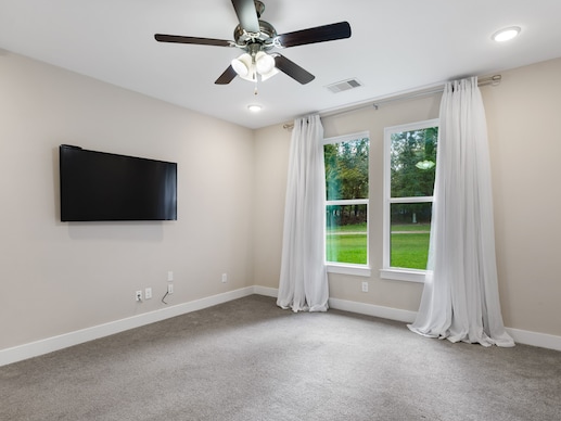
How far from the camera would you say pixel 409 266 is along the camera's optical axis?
3.85 meters

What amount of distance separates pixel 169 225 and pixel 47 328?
161 cm

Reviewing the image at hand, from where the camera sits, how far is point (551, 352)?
284 cm

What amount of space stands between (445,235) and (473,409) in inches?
67.5

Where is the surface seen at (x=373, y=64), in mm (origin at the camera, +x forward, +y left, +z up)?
(3038, -912, 1424)

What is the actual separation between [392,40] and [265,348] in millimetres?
3019

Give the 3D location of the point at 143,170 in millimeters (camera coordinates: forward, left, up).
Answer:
(3699, 1599, 465)

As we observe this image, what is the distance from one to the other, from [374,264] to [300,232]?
3.62ft

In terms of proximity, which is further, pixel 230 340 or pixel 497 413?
pixel 230 340

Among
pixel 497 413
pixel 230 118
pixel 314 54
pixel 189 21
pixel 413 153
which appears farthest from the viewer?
pixel 230 118

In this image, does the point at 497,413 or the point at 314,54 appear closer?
the point at 497,413

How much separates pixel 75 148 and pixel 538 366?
464cm

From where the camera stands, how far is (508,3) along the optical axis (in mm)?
2155

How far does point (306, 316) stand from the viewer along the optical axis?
406 centimetres

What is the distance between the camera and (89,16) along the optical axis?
234 centimetres

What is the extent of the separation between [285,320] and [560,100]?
3659 millimetres

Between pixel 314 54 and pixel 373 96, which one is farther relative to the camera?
pixel 373 96

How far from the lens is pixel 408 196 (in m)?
3.87

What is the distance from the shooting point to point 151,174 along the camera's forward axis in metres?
3.78

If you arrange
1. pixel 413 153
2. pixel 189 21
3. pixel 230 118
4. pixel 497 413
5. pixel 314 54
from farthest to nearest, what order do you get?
pixel 230 118
pixel 413 153
pixel 314 54
pixel 189 21
pixel 497 413

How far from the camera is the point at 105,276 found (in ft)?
11.3

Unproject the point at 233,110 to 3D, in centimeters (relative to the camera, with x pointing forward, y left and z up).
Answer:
(434, 64, 139)

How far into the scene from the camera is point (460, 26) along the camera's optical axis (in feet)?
7.95
